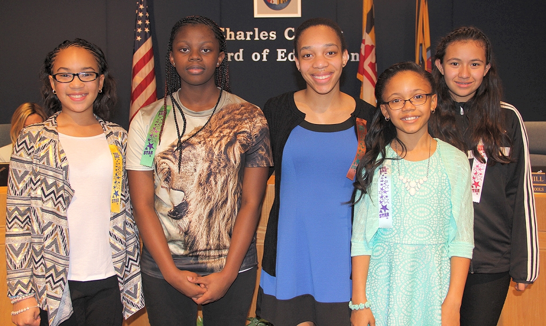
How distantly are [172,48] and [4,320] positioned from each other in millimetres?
1953

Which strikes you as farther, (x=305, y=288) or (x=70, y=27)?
(x=70, y=27)

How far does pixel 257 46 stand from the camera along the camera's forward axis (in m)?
4.99

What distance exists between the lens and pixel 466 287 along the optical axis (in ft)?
5.74

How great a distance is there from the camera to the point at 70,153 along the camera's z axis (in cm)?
166

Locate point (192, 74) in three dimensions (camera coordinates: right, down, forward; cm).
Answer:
(-33, -36, 166)

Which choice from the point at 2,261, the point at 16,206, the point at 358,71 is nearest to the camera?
the point at 16,206

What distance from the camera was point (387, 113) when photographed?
1.70m

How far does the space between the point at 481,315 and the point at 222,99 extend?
1.44 meters

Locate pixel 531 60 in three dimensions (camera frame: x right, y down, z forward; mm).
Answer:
(3109, -1235, 4922)

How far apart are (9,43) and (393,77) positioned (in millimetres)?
5087

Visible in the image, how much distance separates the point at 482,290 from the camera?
174 centimetres

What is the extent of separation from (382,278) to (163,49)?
4.28m

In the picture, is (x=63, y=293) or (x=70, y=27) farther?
(x=70, y=27)

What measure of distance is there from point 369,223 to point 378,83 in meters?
0.60

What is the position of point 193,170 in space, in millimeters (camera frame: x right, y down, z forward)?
(-318, 29, 1631)

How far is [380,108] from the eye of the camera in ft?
5.73

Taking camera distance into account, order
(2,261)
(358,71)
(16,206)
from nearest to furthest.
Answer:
(16,206) → (2,261) → (358,71)

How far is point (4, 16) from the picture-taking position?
4.97m

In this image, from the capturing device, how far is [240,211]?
1700 mm

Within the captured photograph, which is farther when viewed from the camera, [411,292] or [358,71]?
[358,71]

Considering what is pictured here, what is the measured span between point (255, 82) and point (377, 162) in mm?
3646

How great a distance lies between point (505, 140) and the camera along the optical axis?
1781mm
